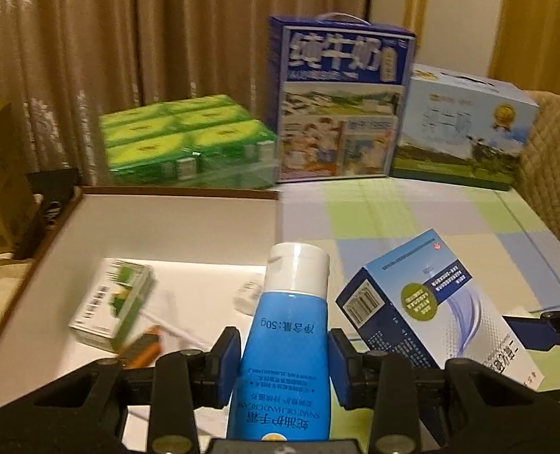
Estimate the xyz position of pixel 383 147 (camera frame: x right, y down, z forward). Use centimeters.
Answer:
(18.6, -14.5, 66.3)

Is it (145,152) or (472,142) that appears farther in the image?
(472,142)

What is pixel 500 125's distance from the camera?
616 mm

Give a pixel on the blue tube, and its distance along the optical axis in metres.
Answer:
[282, 353], 0.133 metres

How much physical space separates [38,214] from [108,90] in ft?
1.981

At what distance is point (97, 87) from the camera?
4.556 feet

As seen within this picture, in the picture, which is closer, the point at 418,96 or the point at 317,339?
the point at 317,339

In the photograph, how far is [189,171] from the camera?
0.554 m

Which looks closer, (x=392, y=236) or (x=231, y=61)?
(x=392, y=236)

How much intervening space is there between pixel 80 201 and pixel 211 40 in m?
1.194

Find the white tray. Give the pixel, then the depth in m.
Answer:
(172,225), 0.461 m

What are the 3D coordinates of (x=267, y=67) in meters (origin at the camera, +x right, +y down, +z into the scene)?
(-0.022, -0.269, 0.601)

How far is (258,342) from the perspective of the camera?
138 mm

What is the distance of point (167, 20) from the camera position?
124.4cm

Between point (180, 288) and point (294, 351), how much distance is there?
0.355 meters

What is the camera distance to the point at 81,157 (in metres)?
1.563

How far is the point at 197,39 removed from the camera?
1322 mm

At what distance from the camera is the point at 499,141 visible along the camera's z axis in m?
0.635

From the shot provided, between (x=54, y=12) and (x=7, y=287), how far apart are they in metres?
1.094
